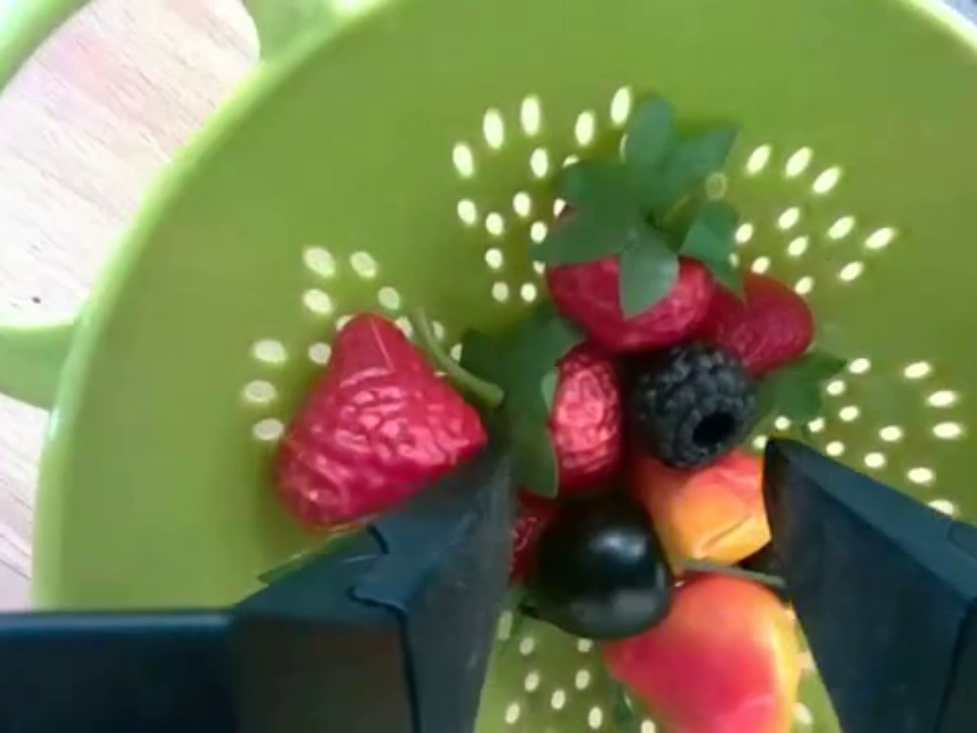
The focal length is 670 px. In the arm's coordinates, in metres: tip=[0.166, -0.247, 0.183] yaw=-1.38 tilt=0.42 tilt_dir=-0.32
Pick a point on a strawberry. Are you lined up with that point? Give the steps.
Strawberry: at (387, 428)
Spot straight below the gripper: (633, 466)
Offset right in the image ≈ -0.041 m
Offset up in the image ≈ 0.008 m
Image right, in the arm's axes = (cos(yaw), sin(yaw)) = (cos(-1.38), sin(-1.38)) = (0.190, -0.982)
Image up, in the arm's axes = (-sin(yaw), cos(yaw)) = (0.982, 0.190)
Move = offset right * image right + offset up * image up = -0.041 * (0.190, -0.982) + 0.008 * (0.982, 0.190) = (0.000, 0.042) m
Target = tip + move = (0.166, -0.247) + (0.000, 0.042) = (0.166, -0.205) m
Length of the move = sqrt(0.000^2 + 0.042^2) = 0.042 m
Lined up (within 0.02 m)? 0.042 >= 0.02, so no
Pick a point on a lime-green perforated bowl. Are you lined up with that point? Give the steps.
Lime-green perforated bowl: at (353, 200)
Spot straight below the gripper: (633, 466)
Offset right in the image ≈ -0.046 m
Offset up in the image ≈ 0.041 m
Image right, in the arm's axes = (cos(yaw), sin(yaw)) = (cos(-1.38), sin(-1.38)) = (0.190, -0.982)
Image up, in the arm's axes = (-sin(yaw), cos(yaw)) = (0.982, 0.190)
Move = offset right * image right + offset up * image up = -0.046 * (0.190, -0.982) + 0.041 * (0.982, 0.190) = (0.032, 0.053) m
Target = tip + move = (0.166, -0.247) + (0.032, 0.053) = (0.198, -0.194) m
Length of the move = sqrt(0.032^2 + 0.053^2) = 0.062 m
Lined up (within 0.02 m)? 0.062 >= 0.02, so no
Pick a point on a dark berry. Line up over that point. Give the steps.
Dark berry: at (691, 396)
Spot straight below the gripper: (633, 466)
Offset right in the image ≈ 0.008 m
Offset up in the image ≈ 0.013 m
Image right, in the arm's axes = (cos(yaw), sin(yaw)) = (cos(-1.38), sin(-1.38)) = (0.190, -0.982)
Image up, in the arm's axes = (-sin(yaw), cos(yaw)) = (0.982, 0.190)
Move = offset right * image right + offset up * image up = 0.008 * (0.190, -0.982) + 0.013 * (0.982, 0.190) = (0.014, -0.005) m
Target = tip + move = (0.166, -0.247) + (0.014, -0.005) = (0.180, -0.252) m
Length of the move = sqrt(0.014^2 + (-0.005)^2) = 0.015 m
Already lined up (within 0.02 m)? 0.015 < 0.02, so yes
